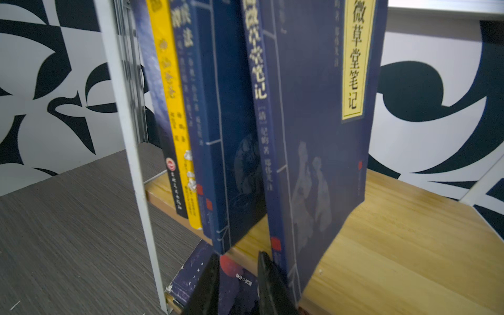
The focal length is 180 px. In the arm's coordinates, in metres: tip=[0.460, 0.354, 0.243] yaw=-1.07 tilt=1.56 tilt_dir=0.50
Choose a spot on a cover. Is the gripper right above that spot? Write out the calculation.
Cover: at (155, 31)
Where the gripper would land: (243, 259)
Error right in the picture ≈ -0.053 m
Error up in the picture ≈ 0.034 m
Picture right, in the arm's axes = (cos(yaw), sin(yaw)) = (cos(-1.07), sin(-1.07)) = (0.480, -0.877)
Picture up, in the arm's axes = (-sin(yaw), cos(yaw)) = (0.877, 0.480)
Move = error right * picture right + error up * picture up = -0.053 * (0.480, -0.877) + 0.034 * (0.877, 0.480) = (0.004, 0.063) m
Target = tip + move = (0.460, 0.354) + (0.004, 0.063) = (0.464, 0.417) m
Distance to move = sqrt(0.004^2 + 0.063^2) = 0.063 m
Lined up (within 0.02 m)? 0.063 >= 0.02, so no
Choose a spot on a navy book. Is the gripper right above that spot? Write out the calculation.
Navy book: at (315, 43)
Where the gripper would land: (243, 259)
Error right in the picture ≈ 0.023 m
Error up in the picture ≈ 0.044 m
Picture right, in the arm's axes = (cos(yaw), sin(yaw)) = (cos(-1.07), sin(-1.07)) = (0.480, -0.877)
Picture up, in the arm's axes = (-sin(yaw), cos(yaw)) = (0.877, 0.480)
Move = error right * picture right + error up * picture up = 0.023 * (0.480, -0.877) + 0.044 * (0.877, 0.480) = (0.050, 0.001) m
Target = tip + move = (0.460, 0.354) + (0.050, 0.001) = (0.510, 0.355) m
Distance to move = sqrt(0.050^2 + 0.001^2) = 0.050 m
Lined up (within 0.02 m)? 0.050 >= 0.02, so no
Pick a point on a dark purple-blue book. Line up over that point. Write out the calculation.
Dark purple-blue book: at (239, 299)
Where the gripper would land: (243, 259)
Error right in the picture ≈ 0.013 m (as if seen from straight overhead; perspective puts the point's pixel left of the landing spot)
Error up in the picture ≈ 0.048 m (as if seen from straight overhead; perspective puts the point's pixel below the landing spot)
Picture right, in the arm's axes = (cos(yaw), sin(yaw)) = (cos(-1.07), sin(-1.07)) = (0.480, -0.877)
Picture up, in the arm's axes = (-sin(yaw), cos(yaw)) = (0.877, 0.480)
Move = error right * picture right + error up * picture up = 0.013 * (0.480, -0.877) + 0.048 * (0.877, 0.480) = (0.048, 0.012) m
Target = tip + move = (0.460, 0.354) + (0.048, 0.012) = (0.508, 0.366) m
Distance to move = sqrt(0.048^2 + 0.012^2) = 0.049 m
Lined up before moving (within 0.02 m)? 0.049 >= 0.02, so no
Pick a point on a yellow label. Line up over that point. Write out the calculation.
Yellow label: at (361, 45)
Where the gripper would land: (243, 259)
Error right in the picture ≈ 0.068 m
Error up in the picture ≈ 0.084 m
Picture right, in the arm's axes = (cos(yaw), sin(yaw)) = (cos(-1.07), sin(-1.07)) = (0.480, -0.877)
Picture up, in the arm's axes = (-sin(yaw), cos(yaw)) = (0.877, 0.480)
Move = error right * picture right + error up * picture up = 0.068 * (0.480, -0.877) + 0.084 * (0.877, 0.480) = (0.106, -0.019) m
Target = tip + move = (0.460, 0.354) + (0.106, -0.019) = (0.566, 0.335) m
Distance to move = sqrt(0.106^2 + (-0.019)^2) = 0.108 m
Lined up before moving (within 0.02 m)? 0.108 >= 0.02, so no
